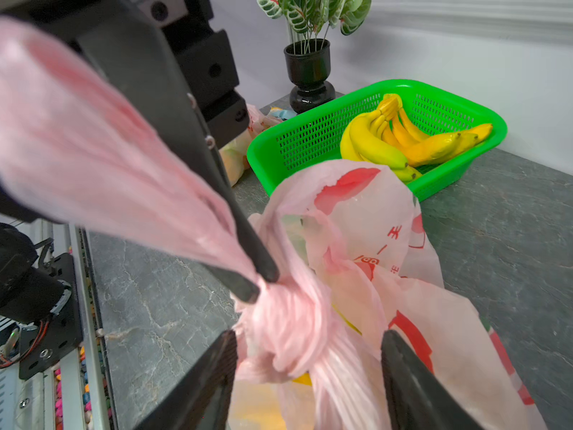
[INFO] camera-to-pixel <555, 411> distance (cm): 21.2
[INFO] pixel <425, 202> camera depth (cm): 38.8
[INFO] foreground pick, pixel <443, 143> vs pixel <440, 54>: pixel <443, 143>
[INFO] deeper object, pixel <506, 224> vs pixel <306, 91>: pixel <306, 91>
[INFO] pixel <95, 242> camera depth (cm): 50.0
